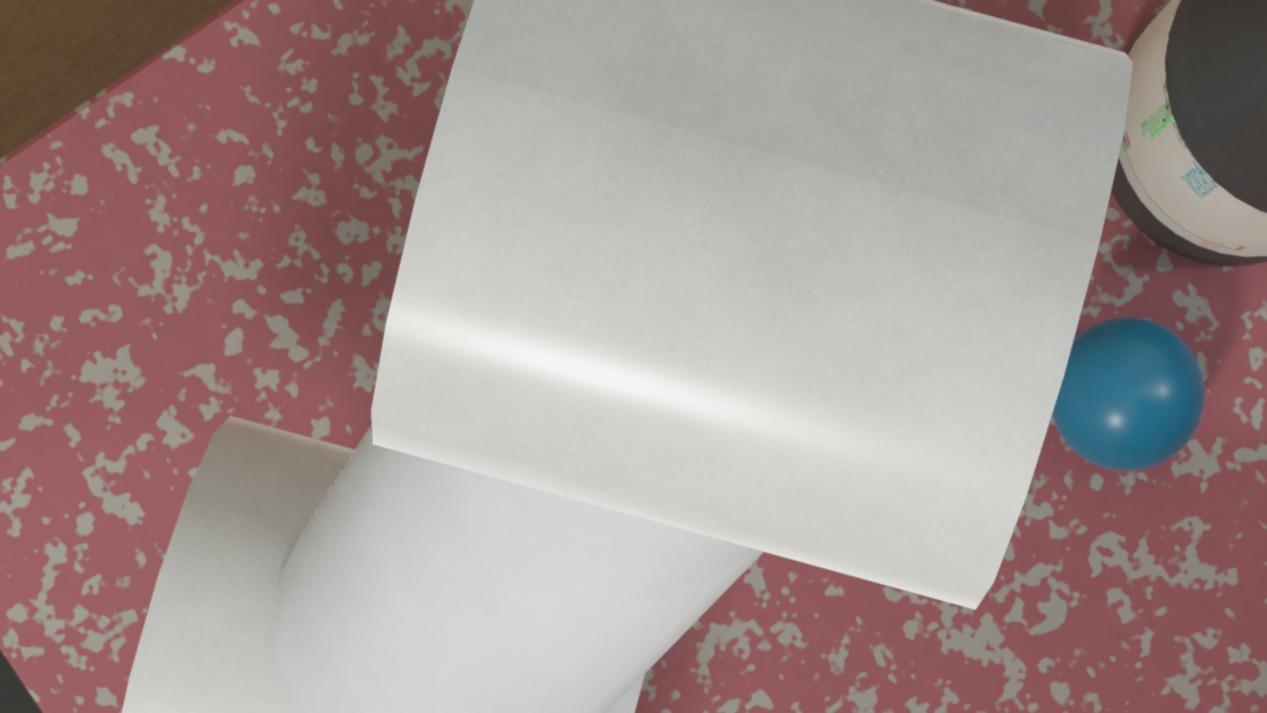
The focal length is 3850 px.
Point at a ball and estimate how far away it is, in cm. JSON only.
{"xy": [1128, 394], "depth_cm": 104.9}
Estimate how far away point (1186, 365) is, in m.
1.057
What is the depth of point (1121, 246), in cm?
109.3
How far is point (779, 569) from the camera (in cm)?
109.0
